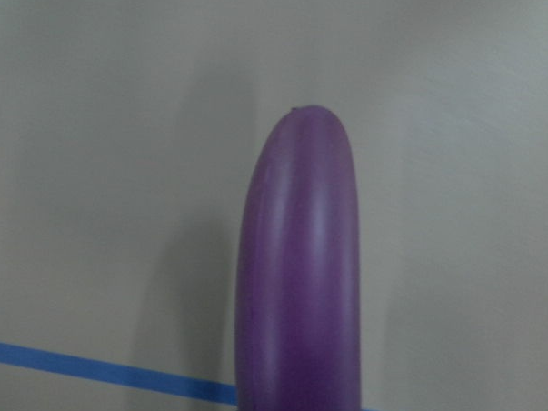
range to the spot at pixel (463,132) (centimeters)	25.1
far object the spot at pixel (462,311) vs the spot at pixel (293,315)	spot at pixel (462,311)
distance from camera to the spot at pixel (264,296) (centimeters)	13.1
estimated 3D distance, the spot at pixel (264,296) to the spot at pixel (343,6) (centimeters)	20.0
